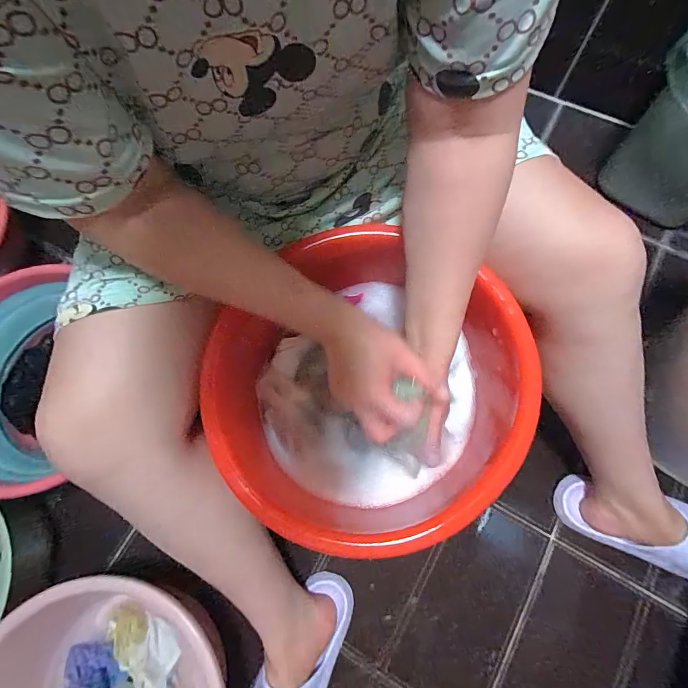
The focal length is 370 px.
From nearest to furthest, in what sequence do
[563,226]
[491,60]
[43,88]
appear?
[43,88] < [491,60] < [563,226]

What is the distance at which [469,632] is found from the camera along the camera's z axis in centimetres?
58.1

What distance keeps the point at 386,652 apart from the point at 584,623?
33.4 centimetres

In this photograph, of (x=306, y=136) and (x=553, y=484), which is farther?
(x=553, y=484)

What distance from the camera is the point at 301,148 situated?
1.285ft

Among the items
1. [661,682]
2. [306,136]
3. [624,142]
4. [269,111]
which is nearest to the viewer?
[269,111]

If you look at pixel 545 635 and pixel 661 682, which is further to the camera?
pixel 545 635

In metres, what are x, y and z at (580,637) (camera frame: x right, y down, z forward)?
(0.386, 0.480, 0.603)

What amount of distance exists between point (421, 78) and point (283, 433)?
41.6cm

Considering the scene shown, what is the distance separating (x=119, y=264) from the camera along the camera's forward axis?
37.5 cm

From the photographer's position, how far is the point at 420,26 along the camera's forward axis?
9.95 inches

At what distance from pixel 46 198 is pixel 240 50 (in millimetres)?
164

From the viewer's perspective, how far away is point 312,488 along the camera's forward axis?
0.47m

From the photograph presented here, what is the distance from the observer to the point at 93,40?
0.20 m

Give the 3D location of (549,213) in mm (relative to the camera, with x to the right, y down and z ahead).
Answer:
(246, -157, 442)

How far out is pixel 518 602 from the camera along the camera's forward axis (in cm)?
58.4

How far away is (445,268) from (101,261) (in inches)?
13.64

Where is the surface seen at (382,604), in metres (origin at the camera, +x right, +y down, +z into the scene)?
(0.062, 0.412, 0.584)

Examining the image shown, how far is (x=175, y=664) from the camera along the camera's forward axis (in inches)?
21.90

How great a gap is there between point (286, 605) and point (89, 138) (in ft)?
1.87

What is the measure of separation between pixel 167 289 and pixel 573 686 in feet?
2.71

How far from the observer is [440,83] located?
0.899 ft

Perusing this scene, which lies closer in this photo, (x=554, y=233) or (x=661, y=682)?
(x=554, y=233)
